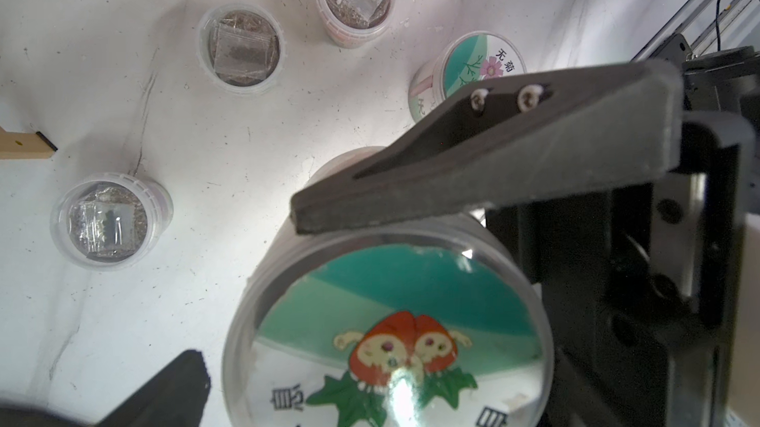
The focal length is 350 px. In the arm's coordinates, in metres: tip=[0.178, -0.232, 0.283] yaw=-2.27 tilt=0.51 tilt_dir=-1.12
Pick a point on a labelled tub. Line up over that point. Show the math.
Labelled tub: pixel (470, 68)
Going straight down, the gripper lands at: (380, 370)
Gap right in the picture ≈ 0.119 m
Gap up in the picture ≈ 0.132 m
Picture right, in the arm's axes = (cos(yaw), sin(yaw)) = (cos(-2.27), sin(-2.27)) = (-0.644, -0.765)
Picture up, in the arm's axes = (-sin(yaw), cos(yaw)) = (0.765, -0.644)
Move = gap right × picture right + gap up × picture up = 0.119 × (-0.644, -0.765) + 0.132 × (0.765, -0.644) = (0.024, -0.176) m
Target = tip + move = (0.178, -0.232) + (0.024, -0.176) = (0.202, -0.408) m
Distance to move = √(0.024² + (-0.176)²) = 0.178 m
Lined up before the move (within 0.02 m)? 0.178 ≥ 0.02, so no
